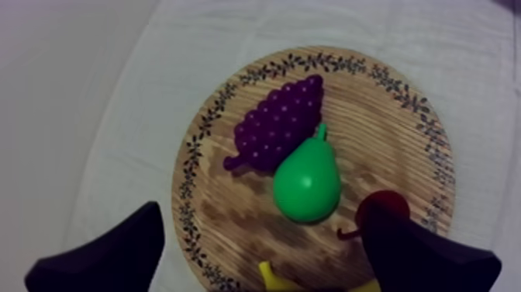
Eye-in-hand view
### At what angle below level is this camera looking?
62 degrees

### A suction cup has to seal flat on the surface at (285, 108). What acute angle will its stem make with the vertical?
17 degrees

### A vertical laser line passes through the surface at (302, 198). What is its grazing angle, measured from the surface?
66 degrees

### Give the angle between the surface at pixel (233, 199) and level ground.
5 degrees

